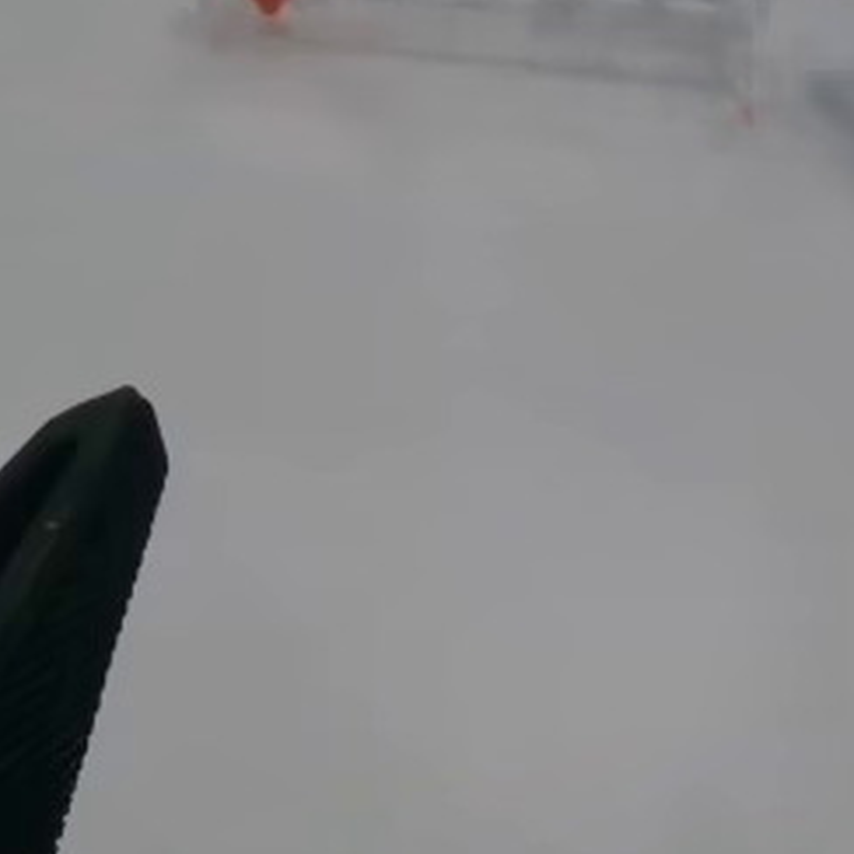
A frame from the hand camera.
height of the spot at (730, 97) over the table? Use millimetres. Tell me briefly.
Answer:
Relative to the table, the height of the spot at (730, 97) is 0 mm.
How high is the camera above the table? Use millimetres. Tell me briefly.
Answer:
The lens's height over the table is 223 mm.
